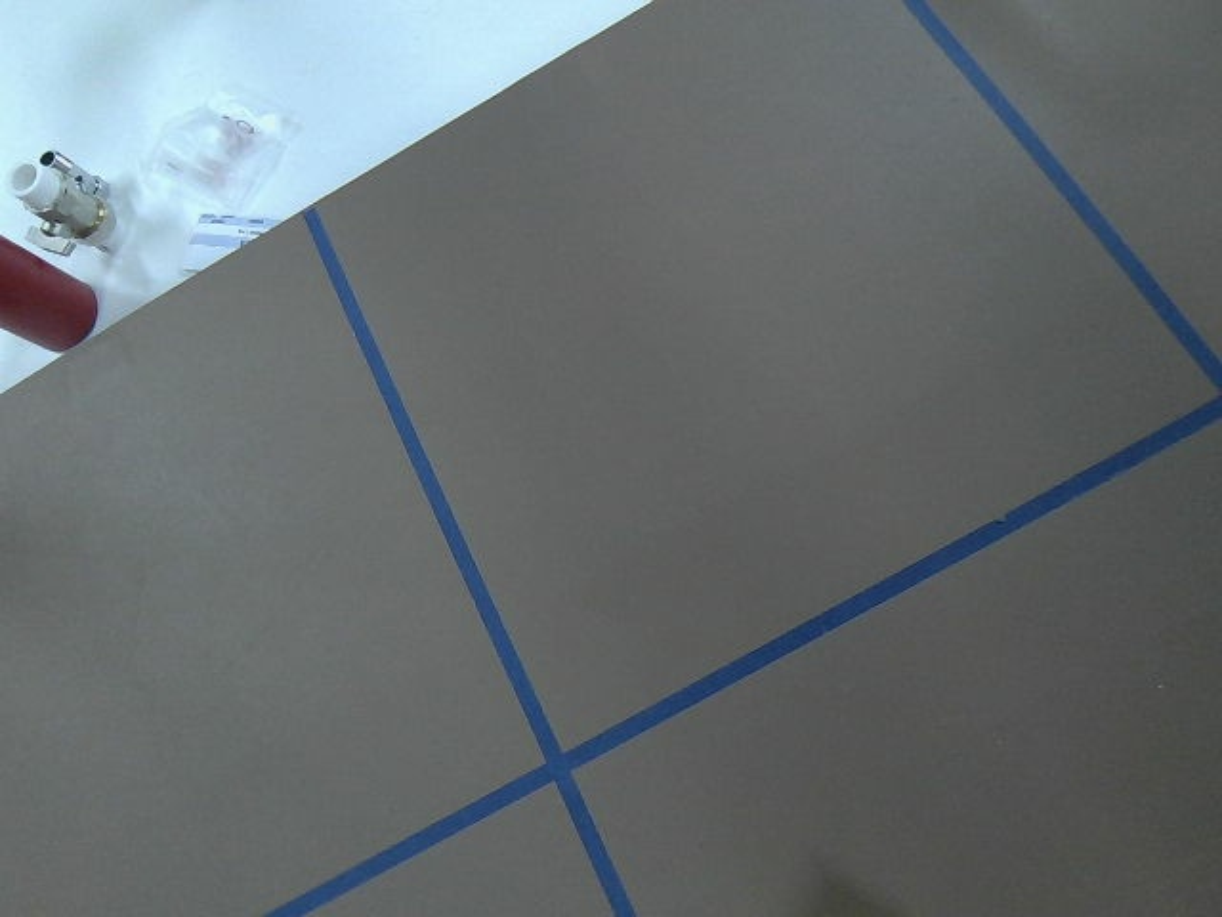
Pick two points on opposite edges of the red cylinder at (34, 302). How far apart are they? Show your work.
Physical size ~ 5.9 cm
Edges: (18, 334), (54, 267)
Size in pixels = sqrt((54 - 18)**2 + (334 - 267)**2) = 76 px
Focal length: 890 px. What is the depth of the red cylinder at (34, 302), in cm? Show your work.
Distance from the camera = focal length * physical size / size in pixels = 890 * 5.9 / 76 = 69.1 cm
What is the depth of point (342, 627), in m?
0.525
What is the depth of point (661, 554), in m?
0.496
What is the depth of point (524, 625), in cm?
50.3
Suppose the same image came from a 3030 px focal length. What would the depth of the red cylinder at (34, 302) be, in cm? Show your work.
Distance from the camera = focal length * physical size / size in pixels = 3030 * 5.9 / 76 = 235.2 cm
